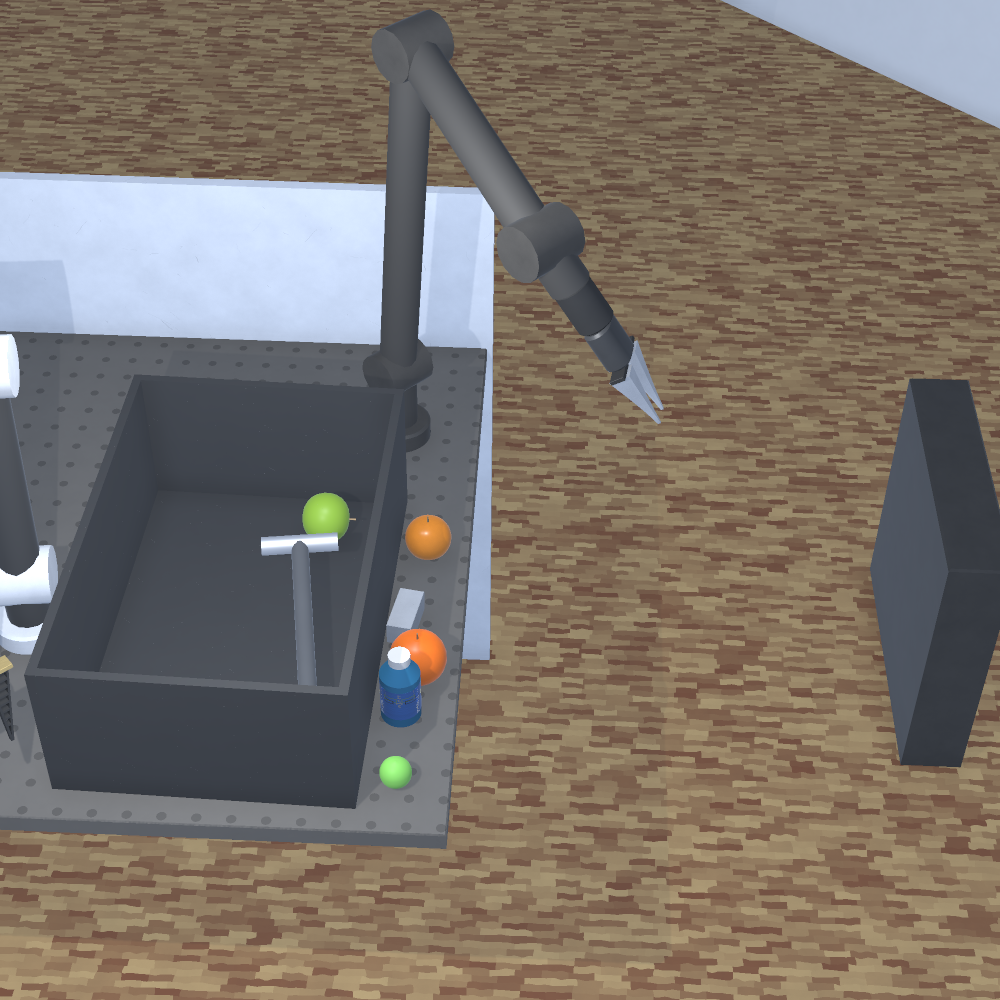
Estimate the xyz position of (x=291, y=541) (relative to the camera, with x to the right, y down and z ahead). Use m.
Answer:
(-0.300, 0.060, 2.570)

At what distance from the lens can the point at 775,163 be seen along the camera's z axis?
4.989 metres

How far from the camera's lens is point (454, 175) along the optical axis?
16.158ft

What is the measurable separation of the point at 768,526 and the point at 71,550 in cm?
190.6

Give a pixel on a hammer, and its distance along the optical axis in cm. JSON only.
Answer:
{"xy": [302, 591], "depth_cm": 250.2}

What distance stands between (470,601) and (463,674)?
0.558ft

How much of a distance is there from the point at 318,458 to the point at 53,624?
57.4 centimetres

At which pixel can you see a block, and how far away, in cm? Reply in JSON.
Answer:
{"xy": [405, 613], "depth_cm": 253.7}

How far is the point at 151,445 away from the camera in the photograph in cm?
271.3

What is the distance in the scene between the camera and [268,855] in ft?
10.560

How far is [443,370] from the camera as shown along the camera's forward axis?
301.1 centimetres

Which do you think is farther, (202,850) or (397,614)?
(202,850)

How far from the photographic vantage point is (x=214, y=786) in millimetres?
2313

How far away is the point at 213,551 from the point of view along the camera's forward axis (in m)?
2.674

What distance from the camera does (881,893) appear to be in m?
3.172

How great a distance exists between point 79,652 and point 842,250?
284.2 centimetres

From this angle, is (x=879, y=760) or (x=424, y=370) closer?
(x=424, y=370)

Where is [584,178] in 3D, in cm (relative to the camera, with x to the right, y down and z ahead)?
(23.3, -88.5, 492.1)

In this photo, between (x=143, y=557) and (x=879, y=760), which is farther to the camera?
(x=879, y=760)
